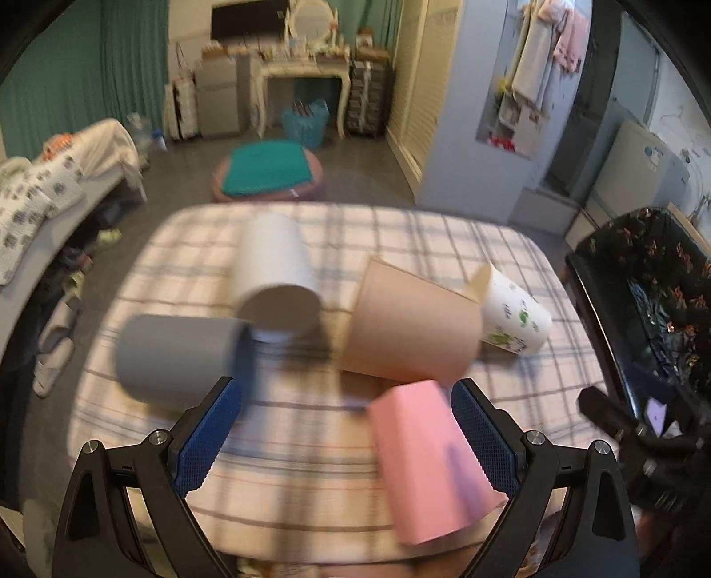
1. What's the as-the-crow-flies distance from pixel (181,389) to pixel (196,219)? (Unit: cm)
About 28 cm.
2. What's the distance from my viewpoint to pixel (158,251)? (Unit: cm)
About 29 cm.
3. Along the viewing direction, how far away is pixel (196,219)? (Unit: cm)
About 33 cm.
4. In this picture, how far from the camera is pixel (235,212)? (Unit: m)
About 0.34 m.
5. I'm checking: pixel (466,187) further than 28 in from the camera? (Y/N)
Y.
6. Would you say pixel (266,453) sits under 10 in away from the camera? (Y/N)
Y.
